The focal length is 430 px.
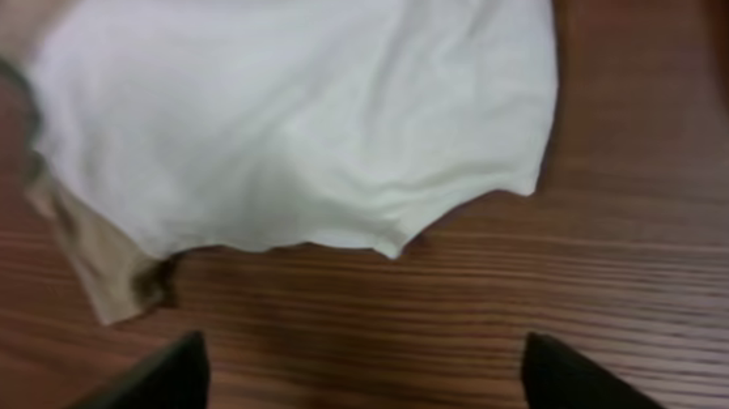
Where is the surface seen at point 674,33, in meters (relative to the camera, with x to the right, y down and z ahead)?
(0.166, -0.092, 0.219)

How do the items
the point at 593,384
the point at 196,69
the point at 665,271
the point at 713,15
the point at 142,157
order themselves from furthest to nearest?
the point at 142,157 → the point at 196,69 → the point at 665,271 → the point at 713,15 → the point at 593,384

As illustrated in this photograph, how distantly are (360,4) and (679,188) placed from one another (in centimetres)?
21.5

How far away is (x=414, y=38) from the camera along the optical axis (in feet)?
0.829

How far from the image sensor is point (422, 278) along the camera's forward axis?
0.934 ft

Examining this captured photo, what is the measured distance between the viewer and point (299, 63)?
27.4 centimetres

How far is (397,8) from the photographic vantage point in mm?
251

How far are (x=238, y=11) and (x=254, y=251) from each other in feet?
0.542

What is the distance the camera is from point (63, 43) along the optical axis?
31.5cm

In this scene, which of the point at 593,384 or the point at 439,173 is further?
the point at 439,173

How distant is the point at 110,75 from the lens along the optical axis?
12.24 inches

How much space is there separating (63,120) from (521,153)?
338mm

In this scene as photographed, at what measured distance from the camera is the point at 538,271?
0.264 metres

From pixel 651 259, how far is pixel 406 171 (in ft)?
0.508

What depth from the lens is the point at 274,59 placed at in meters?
0.277

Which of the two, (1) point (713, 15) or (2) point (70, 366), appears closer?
(1) point (713, 15)

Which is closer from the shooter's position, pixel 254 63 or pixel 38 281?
pixel 254 63

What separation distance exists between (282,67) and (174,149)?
0.104 meters

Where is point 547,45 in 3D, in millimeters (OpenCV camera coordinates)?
(104, -91, 235)

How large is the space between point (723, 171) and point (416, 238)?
0.580 ft

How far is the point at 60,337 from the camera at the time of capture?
38.3cm

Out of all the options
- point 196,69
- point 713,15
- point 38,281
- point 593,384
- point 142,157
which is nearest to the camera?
point 593,384

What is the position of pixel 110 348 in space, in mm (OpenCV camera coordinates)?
(-218, 124, 371)
